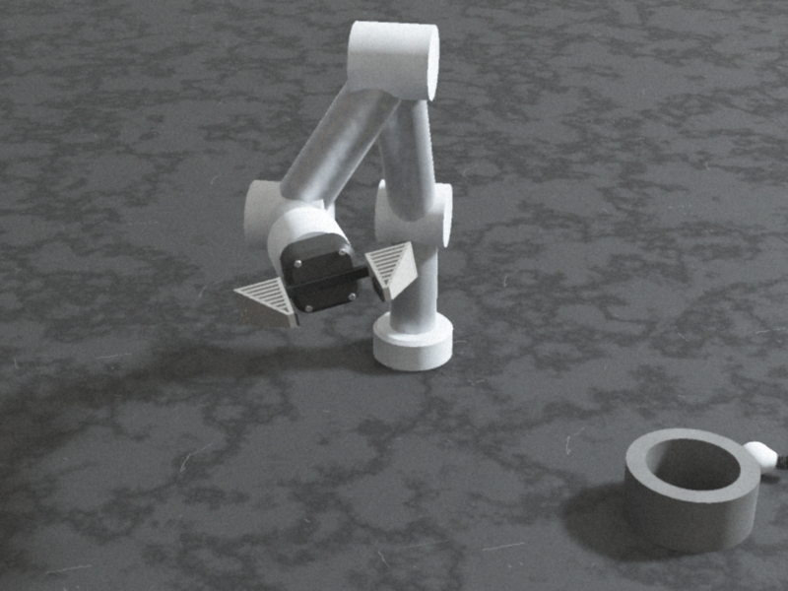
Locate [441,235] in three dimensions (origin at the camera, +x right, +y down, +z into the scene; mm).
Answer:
(45, -56, 1211)

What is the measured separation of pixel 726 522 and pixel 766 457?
114mm

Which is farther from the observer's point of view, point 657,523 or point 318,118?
point 318,118

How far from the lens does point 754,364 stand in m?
1.290

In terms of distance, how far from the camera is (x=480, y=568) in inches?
39.40

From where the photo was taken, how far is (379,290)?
0.916m

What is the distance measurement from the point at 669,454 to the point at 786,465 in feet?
0.348

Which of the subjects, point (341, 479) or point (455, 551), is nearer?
point (455, 551)

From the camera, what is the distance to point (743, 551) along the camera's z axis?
1022 millimetres

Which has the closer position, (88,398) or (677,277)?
(88,398)

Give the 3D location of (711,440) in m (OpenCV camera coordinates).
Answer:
(0.264, 0.121, 1.077)

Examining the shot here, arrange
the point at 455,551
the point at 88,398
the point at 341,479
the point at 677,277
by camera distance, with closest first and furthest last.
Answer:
1. the point at 455,551
2. the point at 341,479
3. the point at 88,398
4. the point at 677,277

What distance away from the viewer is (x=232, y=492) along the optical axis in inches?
42.95

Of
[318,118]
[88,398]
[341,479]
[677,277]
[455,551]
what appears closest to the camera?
[455,551]

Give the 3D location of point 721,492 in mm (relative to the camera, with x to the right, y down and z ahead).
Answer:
(256, 154, 1011)

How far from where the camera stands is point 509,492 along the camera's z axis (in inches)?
42.97

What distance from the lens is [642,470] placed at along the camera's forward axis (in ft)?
3.404

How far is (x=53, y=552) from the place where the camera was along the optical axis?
101.7cm

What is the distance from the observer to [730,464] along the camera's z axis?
1064 mm

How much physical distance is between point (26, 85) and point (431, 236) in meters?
1.138

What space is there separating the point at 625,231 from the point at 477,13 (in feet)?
3.544

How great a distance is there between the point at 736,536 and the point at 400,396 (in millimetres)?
350

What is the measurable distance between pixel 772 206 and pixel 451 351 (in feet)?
1.925
